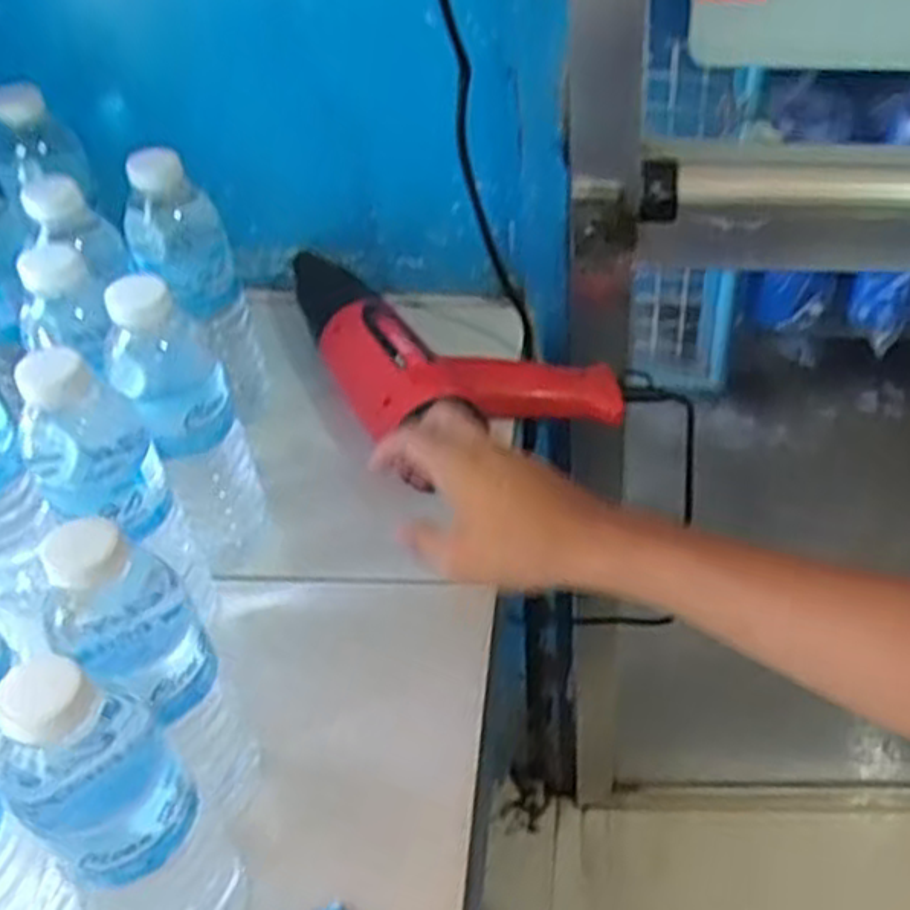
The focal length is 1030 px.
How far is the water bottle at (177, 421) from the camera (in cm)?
61.4
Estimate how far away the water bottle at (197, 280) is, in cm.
70.2
